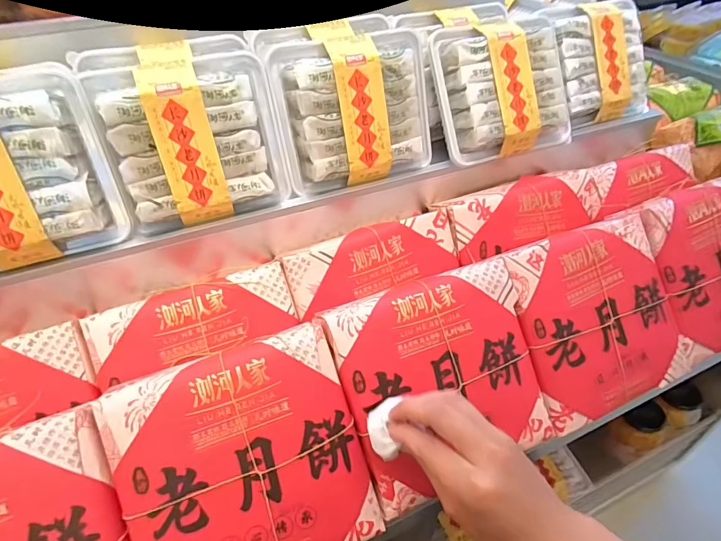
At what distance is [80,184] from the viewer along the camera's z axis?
0.378 m

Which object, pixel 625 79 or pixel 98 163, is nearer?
pixel 98 163

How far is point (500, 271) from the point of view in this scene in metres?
0.435

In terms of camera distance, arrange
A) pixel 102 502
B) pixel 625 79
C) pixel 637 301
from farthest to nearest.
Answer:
pixel 625 79 → pixel 637 301 → pixel 102 502

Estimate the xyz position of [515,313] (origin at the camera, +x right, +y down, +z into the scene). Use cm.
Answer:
(15.5, 4.3, 43.8)

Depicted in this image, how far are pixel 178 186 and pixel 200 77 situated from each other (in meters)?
0.100

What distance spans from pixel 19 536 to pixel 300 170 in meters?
0.381

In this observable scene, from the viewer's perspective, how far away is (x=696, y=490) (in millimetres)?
1256

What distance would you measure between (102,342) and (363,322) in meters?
0.235

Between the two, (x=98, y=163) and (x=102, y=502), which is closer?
(x=102, y=502)

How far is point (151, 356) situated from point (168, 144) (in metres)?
0.193

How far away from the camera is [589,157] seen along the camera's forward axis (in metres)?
0.651

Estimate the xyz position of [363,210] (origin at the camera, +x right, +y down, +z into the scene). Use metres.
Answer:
(0.003, -0.072, 0.531)

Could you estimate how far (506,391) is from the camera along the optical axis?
1.379ft

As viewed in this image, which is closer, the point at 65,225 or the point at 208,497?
the point at 208,497

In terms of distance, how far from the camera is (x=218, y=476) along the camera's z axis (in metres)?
0.343

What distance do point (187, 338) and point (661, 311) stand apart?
1.636 feet

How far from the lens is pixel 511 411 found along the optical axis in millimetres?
419

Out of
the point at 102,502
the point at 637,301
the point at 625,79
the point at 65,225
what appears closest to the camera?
the point at 102,502

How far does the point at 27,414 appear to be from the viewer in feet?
1.223

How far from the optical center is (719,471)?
1246 millimetres

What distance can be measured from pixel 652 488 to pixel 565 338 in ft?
3.953

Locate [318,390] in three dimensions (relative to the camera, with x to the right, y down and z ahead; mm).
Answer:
(-35, 102, 373)
